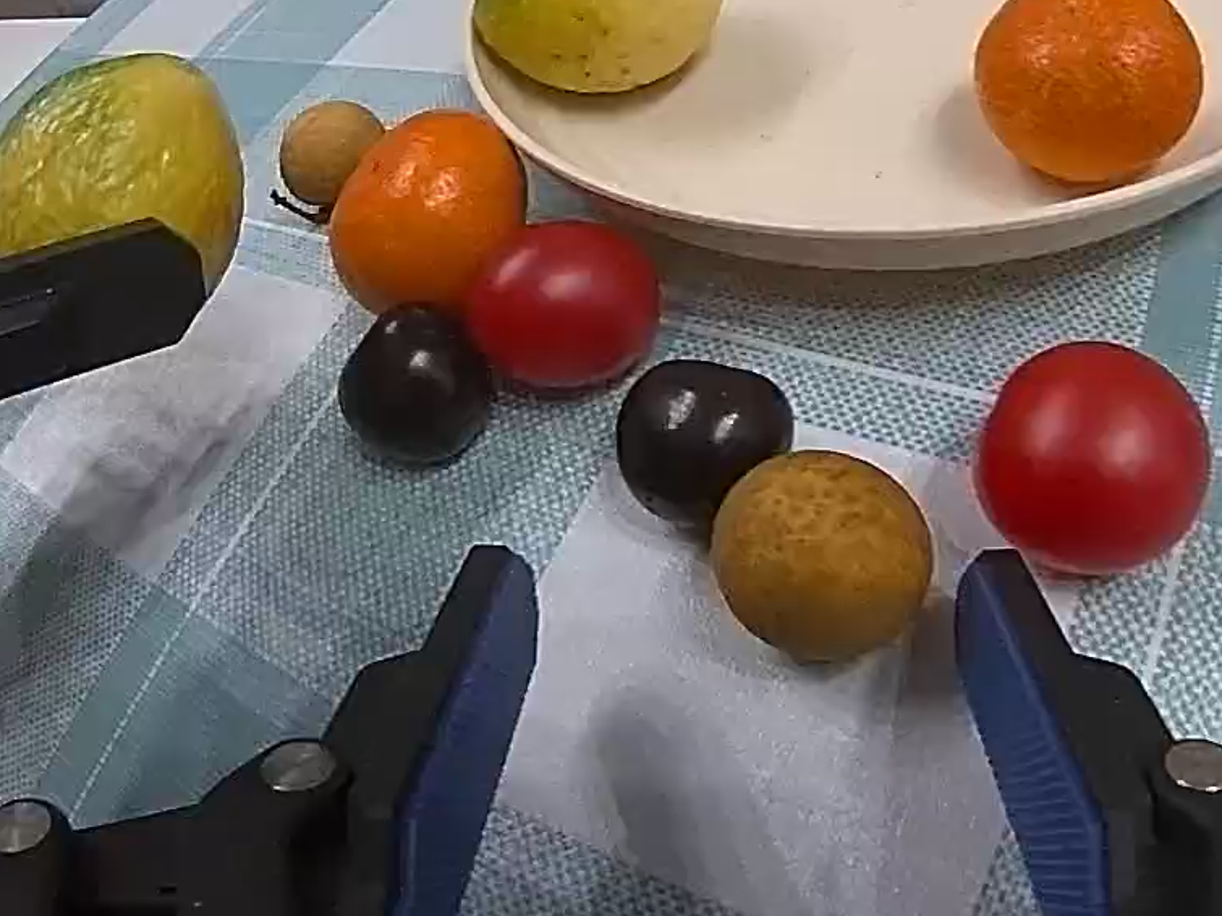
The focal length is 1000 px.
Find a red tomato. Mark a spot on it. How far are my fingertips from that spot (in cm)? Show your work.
Where the fingertips would meet: pixel (750, 606), depth ≈ 12.9 cm
Red tomato: pixel (1094, 444), depth ≈ 12.9 cm
Ahead = object depth − fingertip depth = 12.9 − 12.9 = 0.0 cm
Right of the fingertips ≈ 4.7 cm
Down from the fingertips ≈ -2.1 cm
Distance = √(ahead² + right² + down²) = √(0.0² + 4.7² + (-2.1)²) = 5.1 cm
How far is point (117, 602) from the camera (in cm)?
17.5
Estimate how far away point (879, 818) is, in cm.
12.9
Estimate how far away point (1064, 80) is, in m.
0.17
